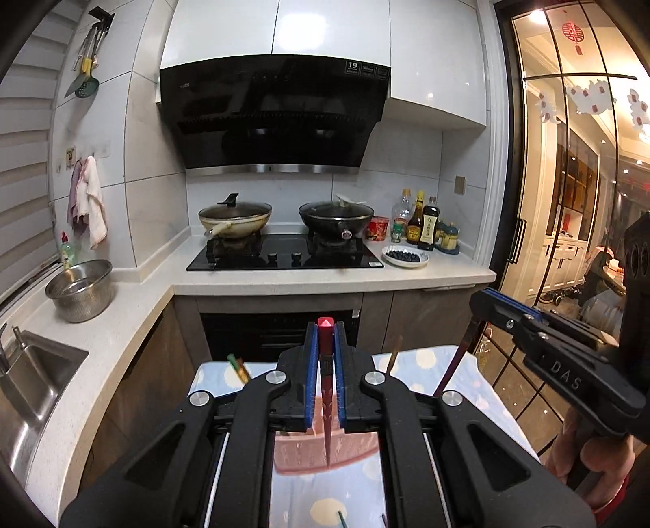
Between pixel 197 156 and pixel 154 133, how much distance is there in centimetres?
30.0

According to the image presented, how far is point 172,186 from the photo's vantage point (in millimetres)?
978

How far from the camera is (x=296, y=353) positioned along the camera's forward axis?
9.4 cm

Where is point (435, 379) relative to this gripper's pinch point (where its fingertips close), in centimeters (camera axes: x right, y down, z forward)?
(26.1, 24.2, 37.6)

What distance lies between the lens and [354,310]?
0.90m

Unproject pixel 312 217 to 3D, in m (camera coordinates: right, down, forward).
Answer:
(-0.050, -0.180, 0.978)

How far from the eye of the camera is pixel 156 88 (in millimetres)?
626

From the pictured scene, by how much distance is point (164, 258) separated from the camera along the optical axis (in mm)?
910

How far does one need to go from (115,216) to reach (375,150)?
4.130 ft

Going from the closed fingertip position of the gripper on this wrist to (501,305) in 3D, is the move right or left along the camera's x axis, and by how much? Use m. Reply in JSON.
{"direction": "right", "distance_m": 0.118}

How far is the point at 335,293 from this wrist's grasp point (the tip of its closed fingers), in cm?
73.2

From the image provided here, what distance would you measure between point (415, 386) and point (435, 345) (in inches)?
26.12

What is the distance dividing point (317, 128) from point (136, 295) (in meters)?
0.98

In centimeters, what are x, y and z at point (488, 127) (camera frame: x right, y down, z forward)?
(77.0, -63.9, 86.0)

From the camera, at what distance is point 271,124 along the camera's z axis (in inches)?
37.54

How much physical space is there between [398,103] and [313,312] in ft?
2.98

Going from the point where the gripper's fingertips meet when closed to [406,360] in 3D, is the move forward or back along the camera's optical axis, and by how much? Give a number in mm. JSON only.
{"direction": "forward", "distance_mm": 425}

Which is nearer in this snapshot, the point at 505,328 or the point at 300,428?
the point at 300,428

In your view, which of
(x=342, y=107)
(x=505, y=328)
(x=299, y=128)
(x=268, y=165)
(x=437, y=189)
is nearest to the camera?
(x=505, y=328)

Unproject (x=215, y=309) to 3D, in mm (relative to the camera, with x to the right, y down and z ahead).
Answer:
(-386, 161, 808)

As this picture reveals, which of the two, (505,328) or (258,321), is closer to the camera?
(505,328)

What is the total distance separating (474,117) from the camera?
849mm

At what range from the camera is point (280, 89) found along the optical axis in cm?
74.5

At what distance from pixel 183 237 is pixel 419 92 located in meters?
1.29

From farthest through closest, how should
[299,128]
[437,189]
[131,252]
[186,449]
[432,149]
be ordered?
1. [437,189]
2. [432,149]
3. [299,128]
4. [131,252]
5. [186,449]

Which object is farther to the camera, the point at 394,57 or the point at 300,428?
the point at 394,57

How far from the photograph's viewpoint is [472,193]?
1.07 m
